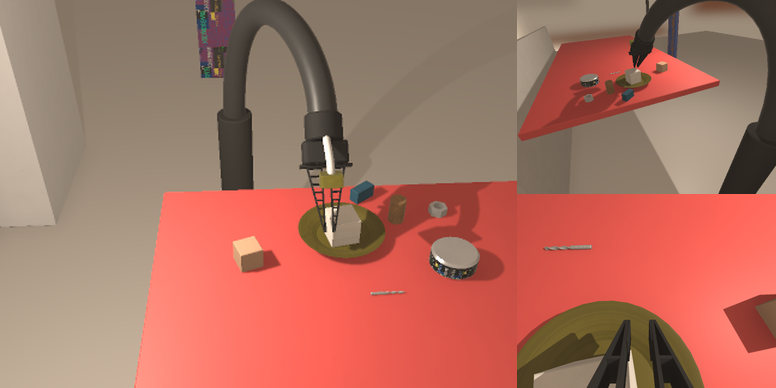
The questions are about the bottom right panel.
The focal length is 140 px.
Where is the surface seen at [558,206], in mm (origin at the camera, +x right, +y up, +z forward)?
(-130, 124, 202)

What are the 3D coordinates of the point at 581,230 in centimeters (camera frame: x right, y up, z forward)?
(-8.9, 8.3, 18.9)

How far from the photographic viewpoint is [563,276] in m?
0.165

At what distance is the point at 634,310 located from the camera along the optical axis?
13.6cm

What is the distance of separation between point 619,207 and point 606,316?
160 millimetres

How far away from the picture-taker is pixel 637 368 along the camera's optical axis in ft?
0.434

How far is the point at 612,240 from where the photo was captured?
18.4cm

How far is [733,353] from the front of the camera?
0.469 feet

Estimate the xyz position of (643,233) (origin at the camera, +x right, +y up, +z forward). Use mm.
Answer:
(-4, 78, 189)

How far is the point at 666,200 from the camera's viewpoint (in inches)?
8.26

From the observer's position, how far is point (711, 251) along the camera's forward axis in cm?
18.2

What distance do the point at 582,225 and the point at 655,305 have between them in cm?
14.7

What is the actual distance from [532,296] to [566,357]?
0.273ft

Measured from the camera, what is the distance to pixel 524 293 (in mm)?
157

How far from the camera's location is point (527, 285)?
0.160m
